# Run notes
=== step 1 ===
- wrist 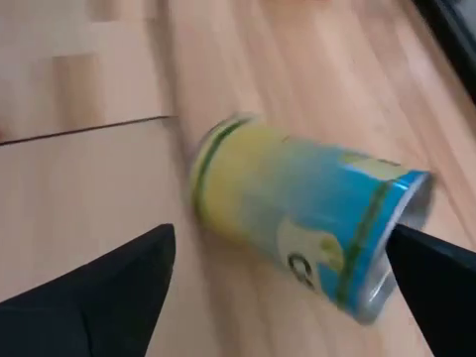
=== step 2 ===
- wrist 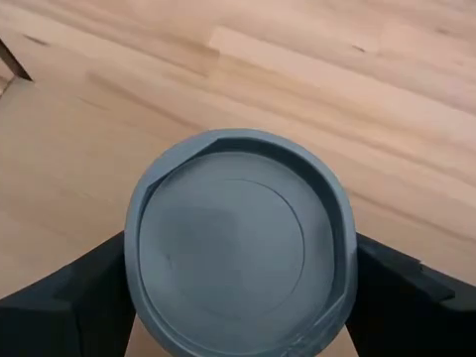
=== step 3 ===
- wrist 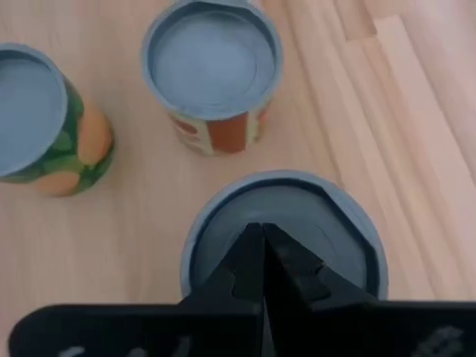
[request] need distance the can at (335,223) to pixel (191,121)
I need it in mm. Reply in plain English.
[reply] Between the can at (335,223) and pixel (191,121), the distance is 80mm.
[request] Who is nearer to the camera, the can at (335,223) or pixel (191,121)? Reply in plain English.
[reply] For the can at (335,223) versus pixel (191,121), closer to the camera is the can at (335,223).
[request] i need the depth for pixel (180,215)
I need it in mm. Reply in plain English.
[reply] The camera sees pixel (180,215) at a depth of 232mm.
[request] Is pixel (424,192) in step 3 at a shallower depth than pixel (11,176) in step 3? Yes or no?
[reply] No.
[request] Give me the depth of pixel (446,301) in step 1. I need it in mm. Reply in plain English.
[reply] Measured from the camera, pixel (446,301) in step 1 is 76mm away.
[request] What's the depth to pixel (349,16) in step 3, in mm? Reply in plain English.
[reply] The distance from the camera to pixel (349,16) in step 3 is 265mm.
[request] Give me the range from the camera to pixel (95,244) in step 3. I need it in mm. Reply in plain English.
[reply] Looking through the camera, pixel (95,244) in step 3 is about 228mm away.
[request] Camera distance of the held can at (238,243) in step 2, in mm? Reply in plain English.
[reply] The estimated depth of the held can at (238,243) in step 2 from the camera is 99mm.
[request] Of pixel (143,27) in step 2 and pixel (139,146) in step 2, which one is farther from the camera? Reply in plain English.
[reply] Seen from the camera, of pixel (139,146) in step 2 and pixel (143,27) in step 2 the further one is pixel (143,27) in step 2.
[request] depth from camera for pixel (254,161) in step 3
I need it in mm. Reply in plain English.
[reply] Pixel (254,161) in step 3 is at a depth of 238mm.
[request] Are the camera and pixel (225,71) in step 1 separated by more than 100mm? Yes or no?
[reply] Yes.
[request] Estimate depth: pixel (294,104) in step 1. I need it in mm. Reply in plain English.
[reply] Seen from the camera, pixel (294,104) in step 1 lies at a depth of 250mm.
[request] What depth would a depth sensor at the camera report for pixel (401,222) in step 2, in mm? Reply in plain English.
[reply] Seen from the camera, pixel (401,222) in step 2 lies at a depth of 222mm.
